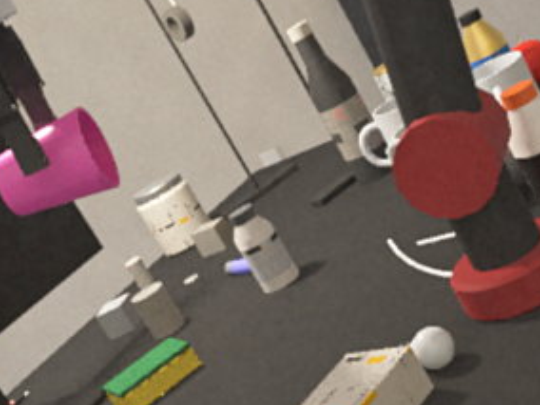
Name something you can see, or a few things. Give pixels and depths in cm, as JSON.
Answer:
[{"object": "bulb", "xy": [432, 347], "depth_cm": 73.7}]

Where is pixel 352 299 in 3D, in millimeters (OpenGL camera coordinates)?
(82, -96, -989)

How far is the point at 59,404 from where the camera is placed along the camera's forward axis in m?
1.162

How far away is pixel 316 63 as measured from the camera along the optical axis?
1.333 metres

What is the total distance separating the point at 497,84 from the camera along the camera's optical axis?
108.7 cm

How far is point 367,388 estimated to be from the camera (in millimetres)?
695

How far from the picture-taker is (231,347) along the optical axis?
105.6cm

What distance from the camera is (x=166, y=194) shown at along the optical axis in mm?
1561

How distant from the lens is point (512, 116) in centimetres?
84.0

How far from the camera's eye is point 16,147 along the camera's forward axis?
0.846m
